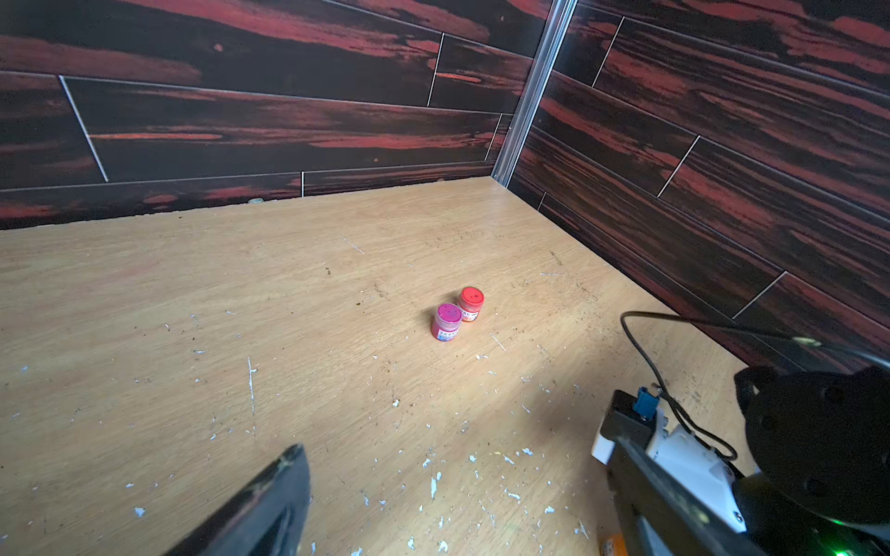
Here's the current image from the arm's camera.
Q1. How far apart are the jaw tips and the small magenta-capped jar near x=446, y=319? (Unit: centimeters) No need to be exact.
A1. approximately 27cm

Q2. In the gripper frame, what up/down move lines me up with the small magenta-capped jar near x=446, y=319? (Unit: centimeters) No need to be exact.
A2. down: 12cm

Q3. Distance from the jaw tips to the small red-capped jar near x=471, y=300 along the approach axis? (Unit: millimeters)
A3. approximately 291mm

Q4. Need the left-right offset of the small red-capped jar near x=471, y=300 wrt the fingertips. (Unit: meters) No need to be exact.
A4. right: 0.02m

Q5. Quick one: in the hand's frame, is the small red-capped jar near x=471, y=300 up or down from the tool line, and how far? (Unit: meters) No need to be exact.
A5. down: 0.12m

